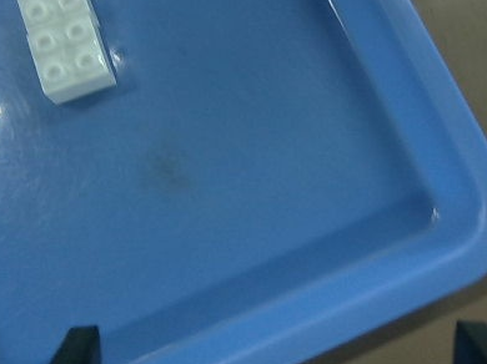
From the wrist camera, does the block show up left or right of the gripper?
left
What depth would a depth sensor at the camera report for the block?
around 0.280 meters
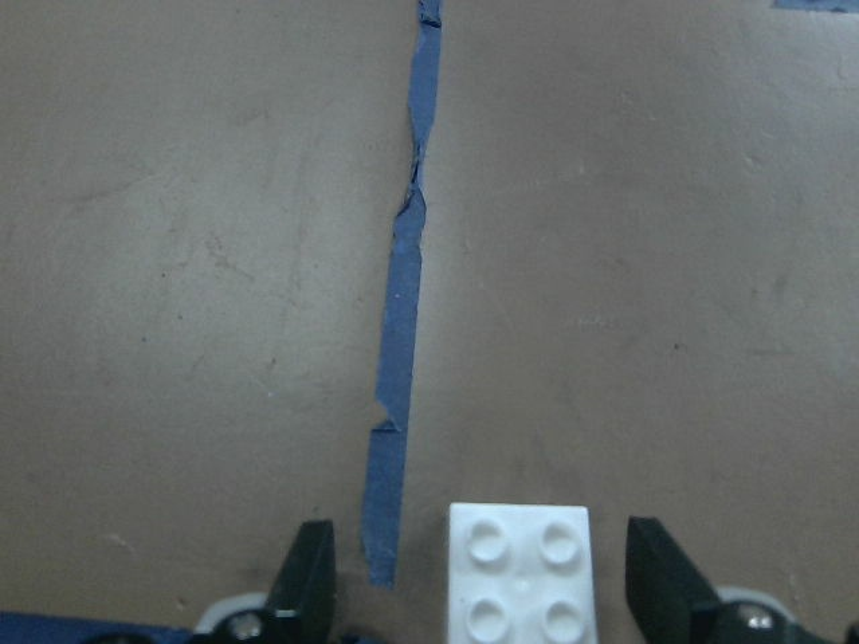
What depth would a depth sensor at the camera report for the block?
around 0.136 meters
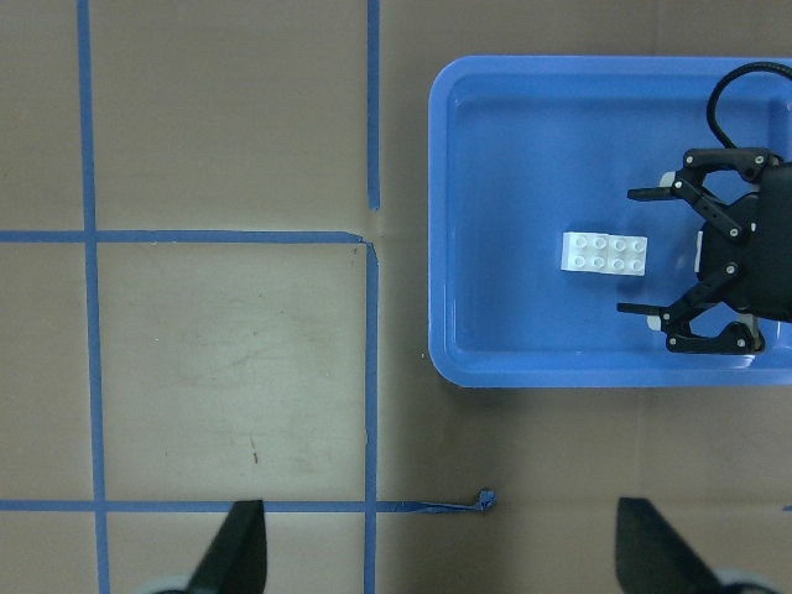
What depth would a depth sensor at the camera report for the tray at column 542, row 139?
around 0.487 meters
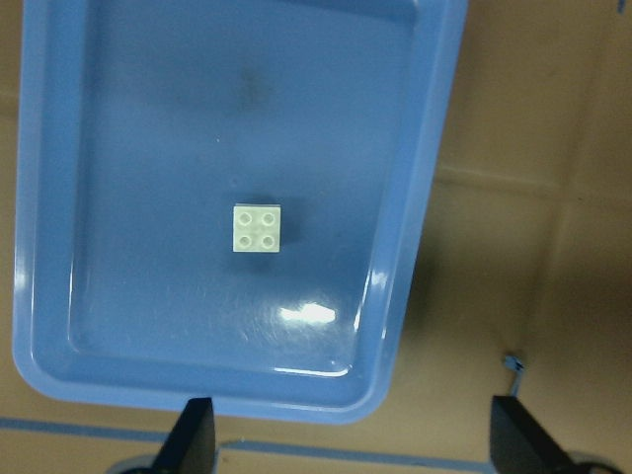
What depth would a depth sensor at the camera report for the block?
around 0.319 meters
